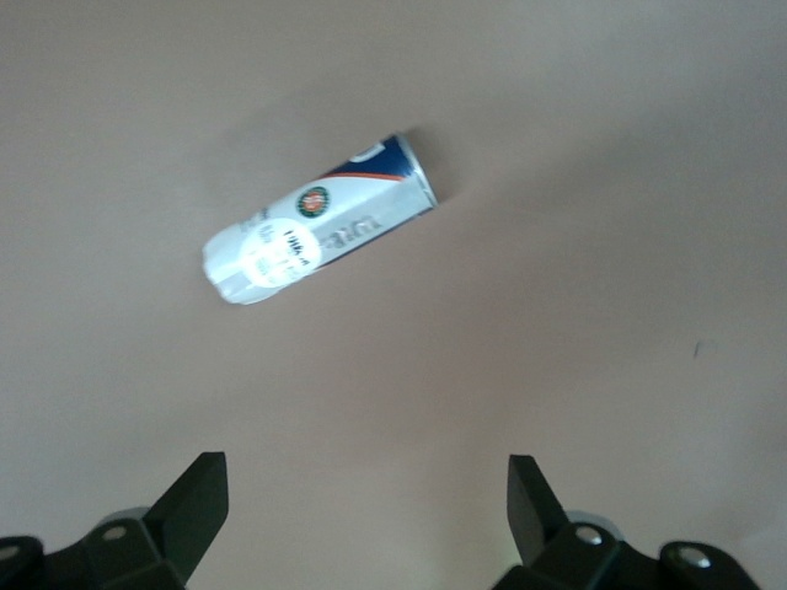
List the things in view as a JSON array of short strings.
["white and blue cylindrical container", "black gripper fingers", "plain pale surface"]
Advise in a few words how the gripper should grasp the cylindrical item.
Gently, across its narrow width
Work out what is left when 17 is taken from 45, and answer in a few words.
28
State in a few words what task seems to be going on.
Probably picking up a cylindrical container
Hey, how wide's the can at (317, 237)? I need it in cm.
Edge to edge, the can at (317, 237) spans 6.7 centimeters.
